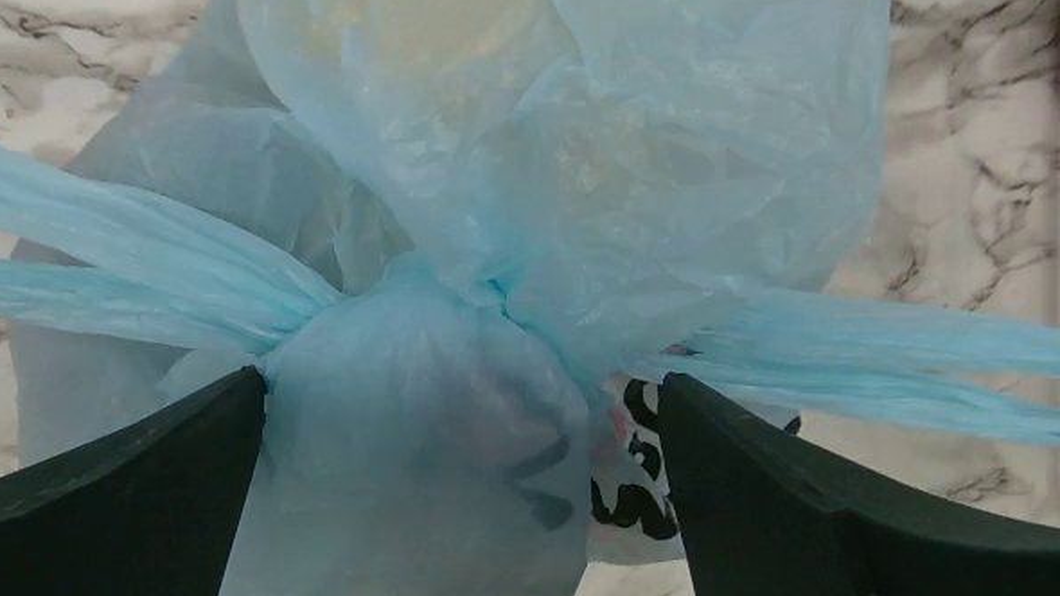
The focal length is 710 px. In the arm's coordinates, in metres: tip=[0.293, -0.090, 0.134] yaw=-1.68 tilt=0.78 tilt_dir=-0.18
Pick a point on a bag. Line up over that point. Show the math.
Bag: pixel (494, 133)
Where the gripper would land: (459, 391)
Gap right in the image ≈ 0.007 m
Gap up in the image ≈ 0.052 m
Image right, in the arm's axes = (cos(yaw), sin(yaw)) = (cos(-1.68), sin(-1.68)) = (-0.109, -0.994)
Image up, in the arm's axes = (-sin(yaw), cos(yaw)) = (0.994, -0.109)
Move = gap right * image right + gap up * image up = 0.007 * (-0.109, -0.994) + 0.052 * (0.994, -0.109) = (0.051, -0.013) m
Goal = tip + move = (0.293, -0.090) + (0.051, -0.013) = (0.344, -0.103) m
Length of the move = sqrt(0.051^2 + (-0.013)^2) = 0.053 m
Lined up already (within 0.02 m)? 0.053 >= 0.02, so no
